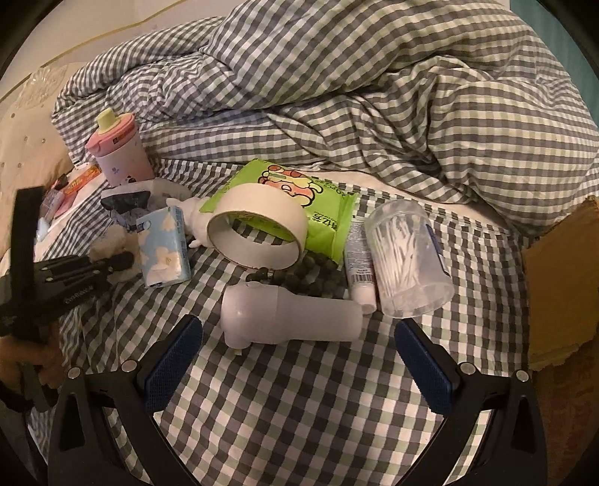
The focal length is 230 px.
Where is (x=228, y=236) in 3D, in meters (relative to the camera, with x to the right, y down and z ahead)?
(-0.068, -0.014, 0.214)

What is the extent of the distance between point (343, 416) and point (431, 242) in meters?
0.15

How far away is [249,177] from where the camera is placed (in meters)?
0.22

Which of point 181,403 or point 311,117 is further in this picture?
point 311,117

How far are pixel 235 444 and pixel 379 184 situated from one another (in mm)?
327

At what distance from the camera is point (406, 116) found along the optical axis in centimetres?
21.8

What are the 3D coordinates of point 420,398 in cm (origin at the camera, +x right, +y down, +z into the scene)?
(9.3, 11.3, 13.2)

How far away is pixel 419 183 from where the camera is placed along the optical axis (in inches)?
10.20

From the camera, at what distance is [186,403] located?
0.447 feet

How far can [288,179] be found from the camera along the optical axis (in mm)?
233

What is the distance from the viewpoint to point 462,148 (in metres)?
0.19

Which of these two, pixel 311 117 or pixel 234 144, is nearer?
pixel 311 117

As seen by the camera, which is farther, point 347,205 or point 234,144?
point 234,144

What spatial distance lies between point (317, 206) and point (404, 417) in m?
0.20

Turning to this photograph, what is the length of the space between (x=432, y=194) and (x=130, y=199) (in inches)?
14.69

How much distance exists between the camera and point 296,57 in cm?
18.5

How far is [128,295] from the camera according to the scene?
0.622 ft
